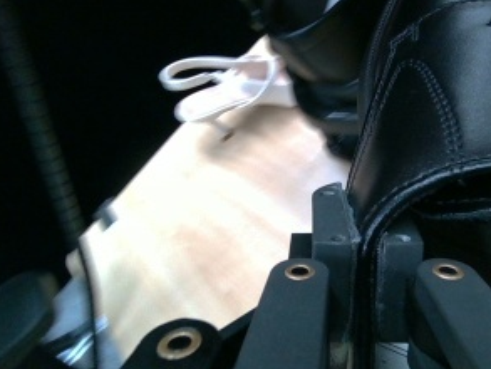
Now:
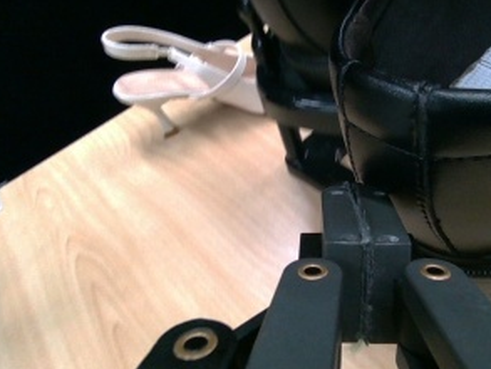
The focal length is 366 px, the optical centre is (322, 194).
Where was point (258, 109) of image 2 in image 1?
[292, 104]
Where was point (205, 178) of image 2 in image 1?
[263, 171]
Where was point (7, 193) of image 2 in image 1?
[119, 206]
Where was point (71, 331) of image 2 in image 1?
[197, 300]
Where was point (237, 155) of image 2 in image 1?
[284, 147]
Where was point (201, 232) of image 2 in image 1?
[271, 216]
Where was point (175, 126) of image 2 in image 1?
[229, 131]
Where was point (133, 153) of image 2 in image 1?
[201, 158]
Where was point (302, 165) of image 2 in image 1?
[340, 148]
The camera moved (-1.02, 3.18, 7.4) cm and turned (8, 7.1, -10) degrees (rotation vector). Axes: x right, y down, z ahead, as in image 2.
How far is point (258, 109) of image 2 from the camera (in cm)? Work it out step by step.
Match in image 1: (292, 104)
Lens distortion: small
Corrected for the turn = (292, 104) rotated by (-8, -7.1, 10) degrees = (259, 148)
Shift in y = 148 - 109 = 39 px
Pixels from centre = 148 - 194 = -46 px
Depth = (focal length * move down - pixels from centre * move ahead) / shift = (366 * 3.18 - (-46) * 7.4) / 39 = (1163.88 - (-340.4)) / 39 = 1504.28 / 39 = 38.6 cm
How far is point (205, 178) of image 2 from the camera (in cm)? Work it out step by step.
Match in image 1: (263, 171)
Lens distortion: small
Corrected for the turn = (263, 171) rotated by (-8, -7.1, 10) degrees = (216, 208)
Shift in y = 208 - 178 = 30 px
Pixels from centre = 208 - 194 = 14 px
Depth = (focal length * move down - pixels from centre * move ahead) / shift = (366 * 3.18 - 14 * 7.4) / 30 = (1163.88 - 103.6) / 30 = 1060.28 / 30 = 35.3 cm
